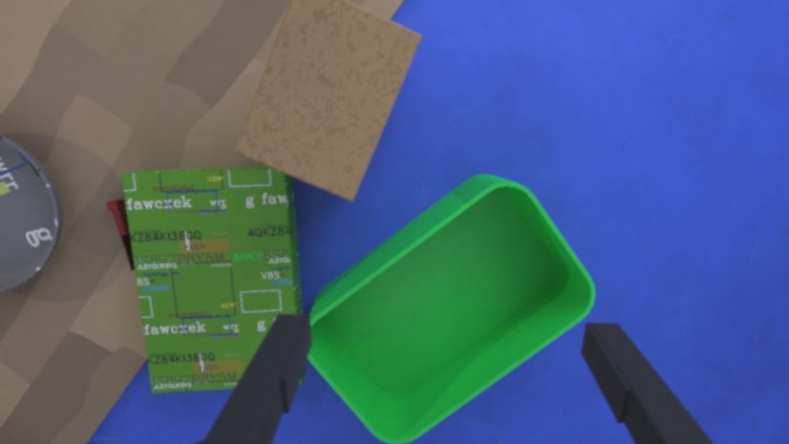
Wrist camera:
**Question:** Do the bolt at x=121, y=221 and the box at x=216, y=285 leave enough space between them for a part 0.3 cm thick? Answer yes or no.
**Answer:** Yes

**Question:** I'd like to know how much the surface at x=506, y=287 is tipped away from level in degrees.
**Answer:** 0°

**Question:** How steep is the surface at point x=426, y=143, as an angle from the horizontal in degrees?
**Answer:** 0°

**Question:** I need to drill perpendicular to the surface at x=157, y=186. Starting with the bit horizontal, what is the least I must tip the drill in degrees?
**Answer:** 90°

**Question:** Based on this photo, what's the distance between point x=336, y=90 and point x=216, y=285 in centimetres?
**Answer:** 15.5 cm

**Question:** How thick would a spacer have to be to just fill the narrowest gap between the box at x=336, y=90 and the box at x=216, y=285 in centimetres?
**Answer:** 0.9 cm

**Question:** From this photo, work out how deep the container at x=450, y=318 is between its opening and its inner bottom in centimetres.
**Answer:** 5.2 cm

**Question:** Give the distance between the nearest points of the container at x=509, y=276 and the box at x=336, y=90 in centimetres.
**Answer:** 4.1 cm

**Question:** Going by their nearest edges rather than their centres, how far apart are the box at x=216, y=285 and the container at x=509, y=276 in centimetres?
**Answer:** 0.7 cm

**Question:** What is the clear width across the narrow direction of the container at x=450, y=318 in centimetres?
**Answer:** 8.7 cm

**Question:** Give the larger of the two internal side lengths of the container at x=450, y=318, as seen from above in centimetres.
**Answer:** 14.4 cm

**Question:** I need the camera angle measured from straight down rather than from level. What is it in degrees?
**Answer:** 10°

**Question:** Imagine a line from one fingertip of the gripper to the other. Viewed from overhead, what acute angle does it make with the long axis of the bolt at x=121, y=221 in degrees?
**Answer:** 78°

